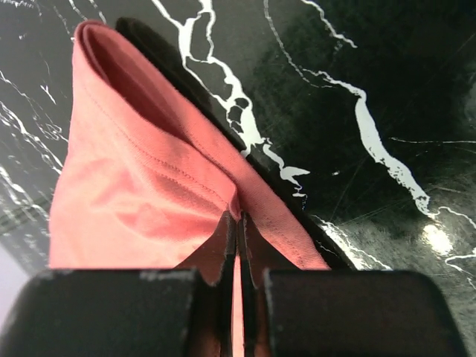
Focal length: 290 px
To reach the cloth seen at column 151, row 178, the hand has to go left.
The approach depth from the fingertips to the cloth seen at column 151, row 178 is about 0.7 inches.
